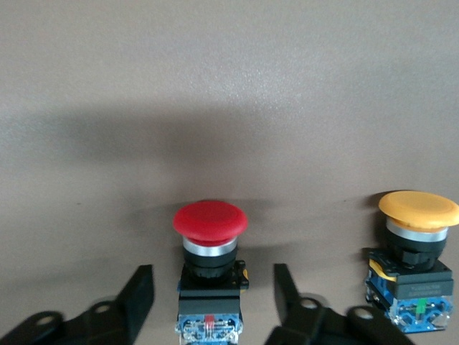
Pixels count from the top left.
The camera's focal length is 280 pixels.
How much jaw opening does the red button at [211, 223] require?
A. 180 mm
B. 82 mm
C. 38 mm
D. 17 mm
C
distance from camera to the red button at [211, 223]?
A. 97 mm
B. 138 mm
B
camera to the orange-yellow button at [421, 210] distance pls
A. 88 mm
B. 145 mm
B
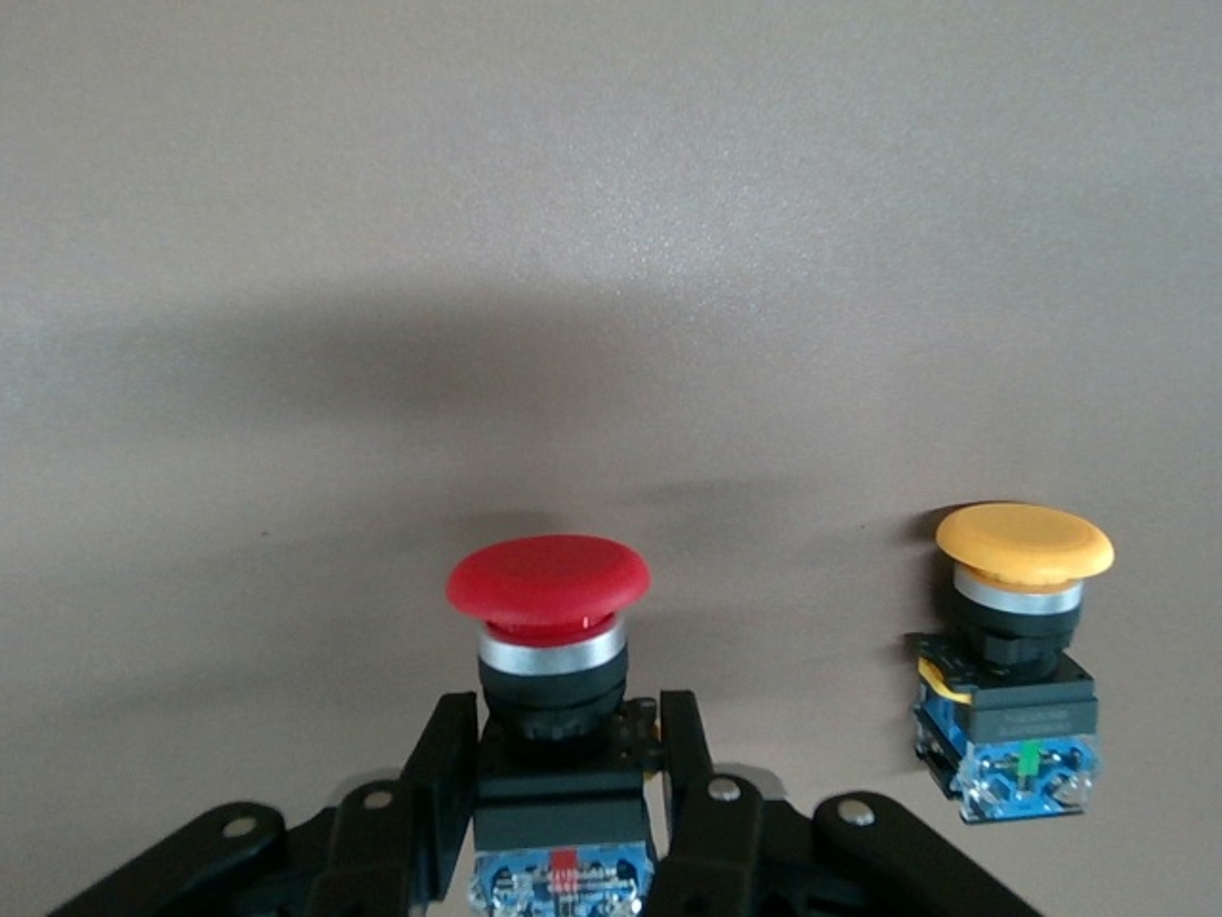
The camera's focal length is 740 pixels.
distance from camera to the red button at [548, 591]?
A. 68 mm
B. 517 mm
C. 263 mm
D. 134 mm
D
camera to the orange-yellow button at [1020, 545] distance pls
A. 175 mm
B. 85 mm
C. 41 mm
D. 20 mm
A
